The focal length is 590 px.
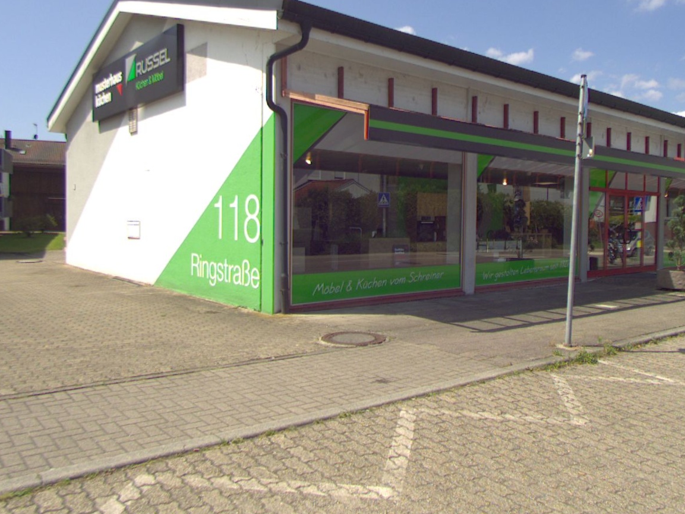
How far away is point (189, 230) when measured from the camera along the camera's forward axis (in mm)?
11156

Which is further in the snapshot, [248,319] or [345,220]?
[345,220]

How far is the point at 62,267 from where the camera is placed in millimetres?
17186

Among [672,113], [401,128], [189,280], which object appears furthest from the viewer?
[672,113]

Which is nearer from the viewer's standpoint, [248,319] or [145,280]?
[248,319]

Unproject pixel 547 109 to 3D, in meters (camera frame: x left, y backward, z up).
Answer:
(-4.70, -13.30, 3.26)

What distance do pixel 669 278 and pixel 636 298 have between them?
2.50 metres

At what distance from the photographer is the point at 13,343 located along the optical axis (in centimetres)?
641

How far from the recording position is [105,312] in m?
8.88

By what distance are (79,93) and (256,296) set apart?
1060 cm

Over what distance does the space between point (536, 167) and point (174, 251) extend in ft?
26.3

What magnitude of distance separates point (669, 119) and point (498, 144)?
384 inches

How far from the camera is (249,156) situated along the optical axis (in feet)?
30.7

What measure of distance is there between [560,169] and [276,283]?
26.8 feet

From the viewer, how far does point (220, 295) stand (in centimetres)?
1026

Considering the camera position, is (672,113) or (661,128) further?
(661,128)

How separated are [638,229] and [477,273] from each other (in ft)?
27.8

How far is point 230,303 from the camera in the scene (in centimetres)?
991

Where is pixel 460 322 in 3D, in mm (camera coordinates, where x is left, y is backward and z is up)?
(-1627, -8078, -870)

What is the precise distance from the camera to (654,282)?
46.4 feet

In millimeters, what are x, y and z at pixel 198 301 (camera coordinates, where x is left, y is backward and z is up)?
(2498, -10318, -743)

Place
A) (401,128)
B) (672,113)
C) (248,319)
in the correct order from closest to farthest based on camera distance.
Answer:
(401,128), (248,319), (672,113)

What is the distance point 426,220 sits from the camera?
13.8 m
